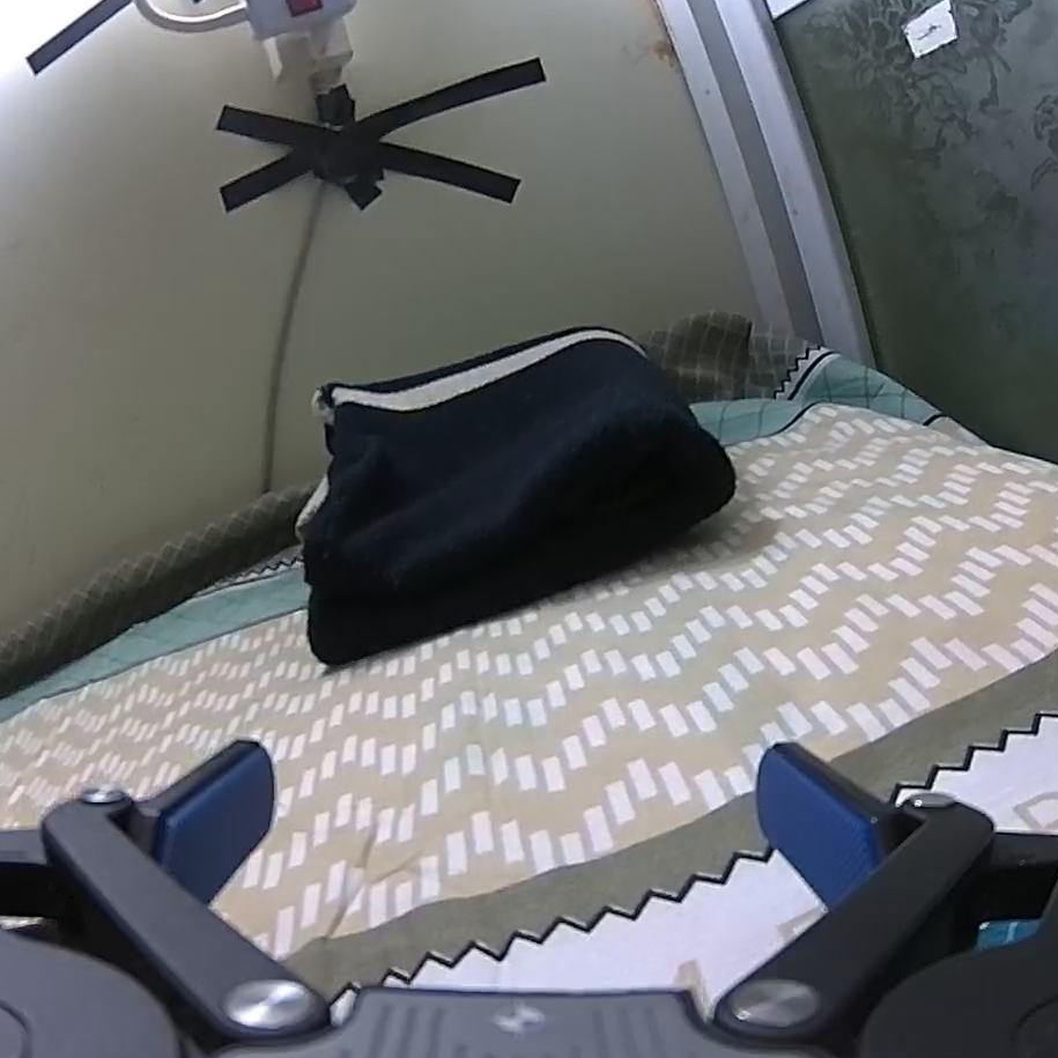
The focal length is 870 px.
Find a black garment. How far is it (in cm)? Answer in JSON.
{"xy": [509, 478], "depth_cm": 35.7}
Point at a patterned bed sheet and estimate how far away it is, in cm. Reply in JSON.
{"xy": [522, 800], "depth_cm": 21.8}
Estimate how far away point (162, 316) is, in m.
0.529
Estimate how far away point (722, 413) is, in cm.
48.5
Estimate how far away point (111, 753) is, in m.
0.341
